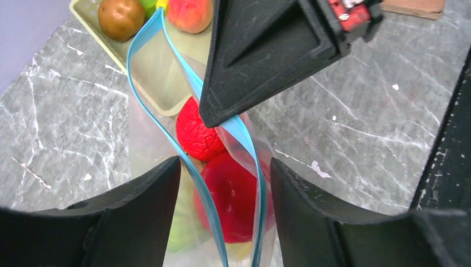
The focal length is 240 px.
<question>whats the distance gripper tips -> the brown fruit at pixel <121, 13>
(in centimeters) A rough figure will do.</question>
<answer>38 cm.</answer>
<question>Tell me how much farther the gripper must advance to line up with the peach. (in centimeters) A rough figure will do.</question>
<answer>31 cm.</answer>
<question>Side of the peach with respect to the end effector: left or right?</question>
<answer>Left.</answer>
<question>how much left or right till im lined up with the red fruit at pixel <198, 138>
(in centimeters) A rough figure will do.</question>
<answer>Left by 3 cm.</answer>
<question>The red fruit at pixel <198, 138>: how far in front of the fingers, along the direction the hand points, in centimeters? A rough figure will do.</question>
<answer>6 cm.</answer>
